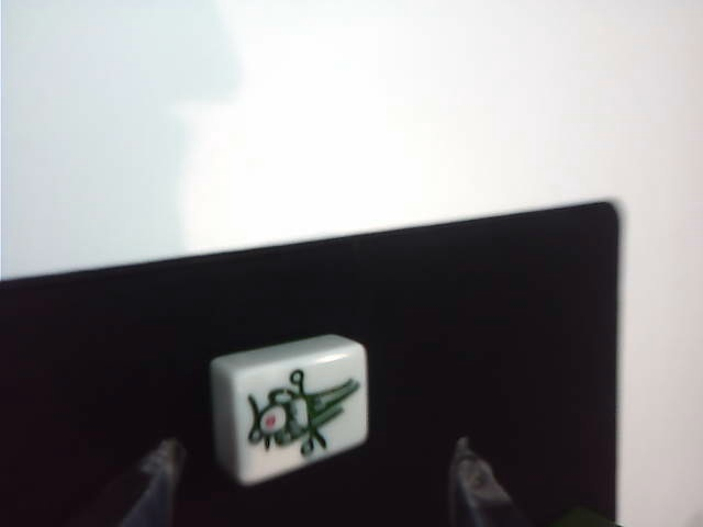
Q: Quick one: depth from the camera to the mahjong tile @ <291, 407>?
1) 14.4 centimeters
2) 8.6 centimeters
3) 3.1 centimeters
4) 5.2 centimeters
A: 1
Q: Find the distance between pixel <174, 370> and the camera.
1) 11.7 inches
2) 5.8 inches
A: 2
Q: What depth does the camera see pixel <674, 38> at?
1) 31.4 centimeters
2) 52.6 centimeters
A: 1
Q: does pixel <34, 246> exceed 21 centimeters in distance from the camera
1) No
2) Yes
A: 1
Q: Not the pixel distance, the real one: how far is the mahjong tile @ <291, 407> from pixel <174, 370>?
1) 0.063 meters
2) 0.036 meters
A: 2
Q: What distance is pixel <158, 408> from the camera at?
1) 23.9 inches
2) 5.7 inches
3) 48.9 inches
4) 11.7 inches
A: 2
